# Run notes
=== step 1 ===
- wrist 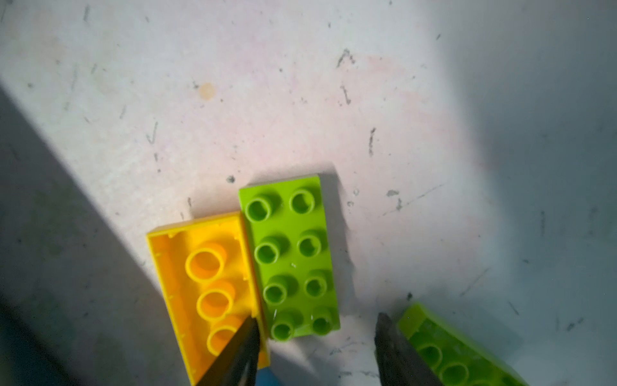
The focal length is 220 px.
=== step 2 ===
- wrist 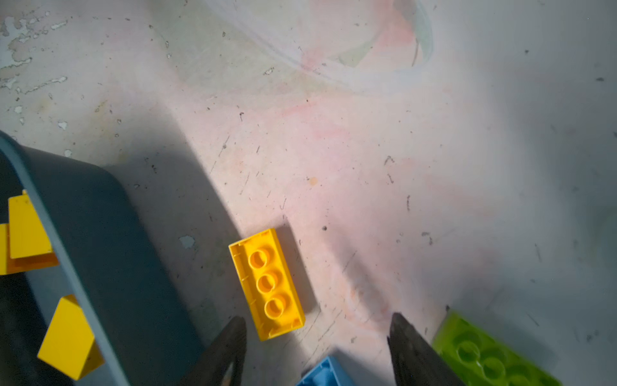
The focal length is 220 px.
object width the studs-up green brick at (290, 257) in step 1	0.03 metres
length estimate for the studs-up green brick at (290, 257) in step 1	0.06 metres
